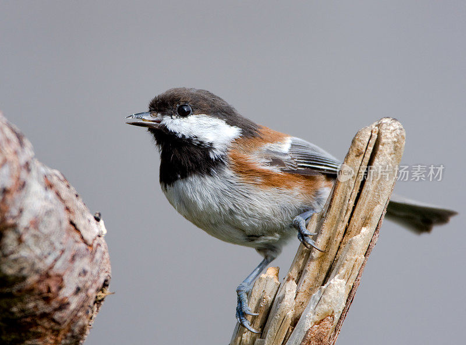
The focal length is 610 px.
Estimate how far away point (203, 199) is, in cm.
17.9
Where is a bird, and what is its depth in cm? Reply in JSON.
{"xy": [247, 178], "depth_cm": 18.0}
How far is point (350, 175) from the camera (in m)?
0.15
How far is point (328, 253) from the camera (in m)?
0.16
